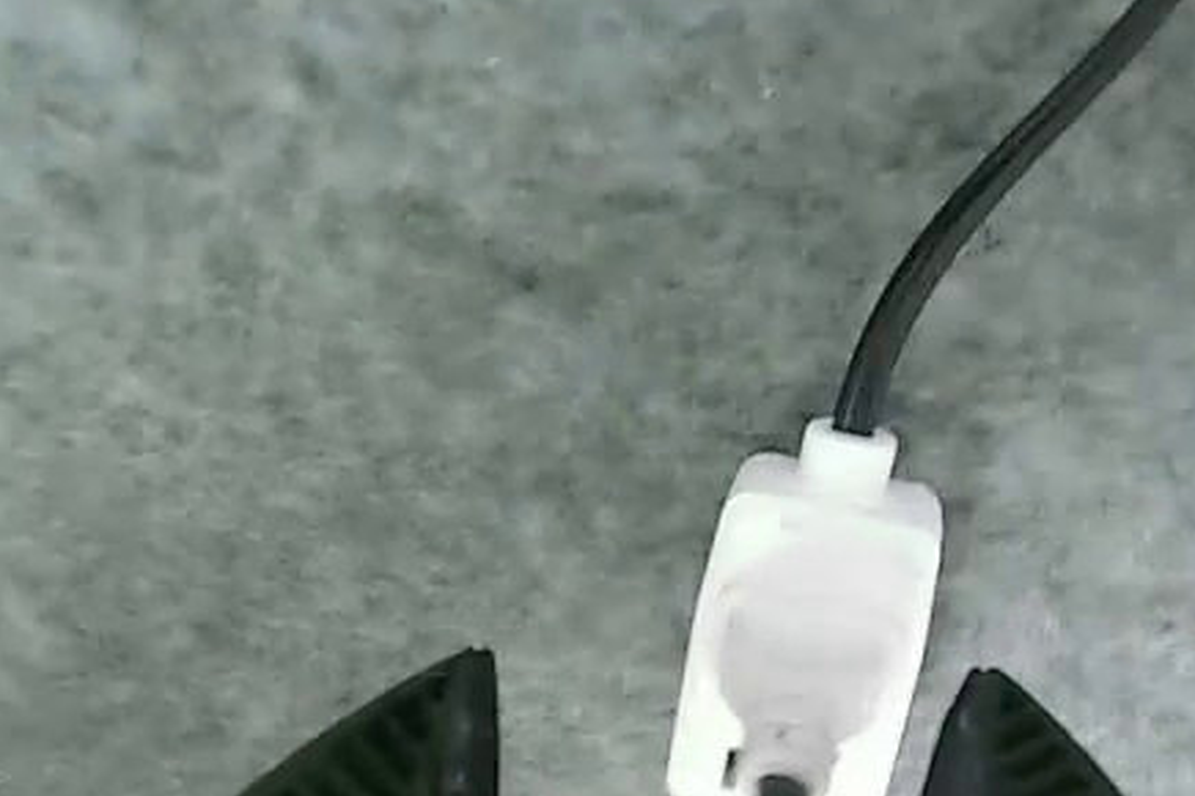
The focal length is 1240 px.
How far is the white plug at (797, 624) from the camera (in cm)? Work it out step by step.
Physical size ≈ 2.9 cm
Edge pixels: (700, 603), (922, 652)
Size in the image = √((922 − 700)² + (652 − 603)²) = 227 px
Depth = focal length × physical size ÷ size in the image = 1240 × 2.9 ÷ 227 = 15.8 cm
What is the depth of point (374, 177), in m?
0.160
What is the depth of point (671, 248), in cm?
16.3
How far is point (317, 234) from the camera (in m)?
0.164
